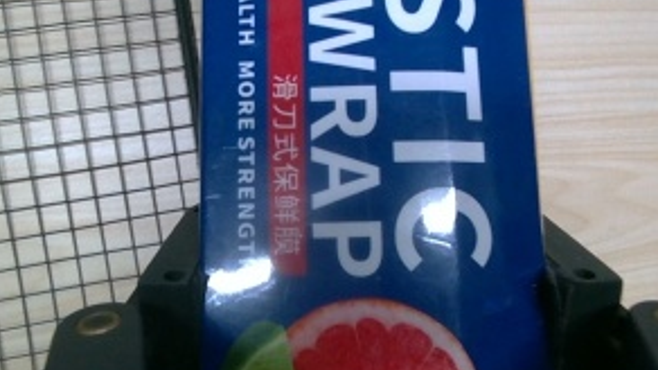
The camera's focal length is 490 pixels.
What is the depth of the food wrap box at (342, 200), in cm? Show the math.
True size ≈ 5.3 cm
Endpoints: (203, 200), (537, 200)
Size in the image = 537 − 203 = 334 px
Distance from the camera = focal length × true size ÷ size in the image = 490 × 5.3 ÷ 334 = 7.8 cm
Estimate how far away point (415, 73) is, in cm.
8.0
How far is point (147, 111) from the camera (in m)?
0.225
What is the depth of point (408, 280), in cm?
7.5
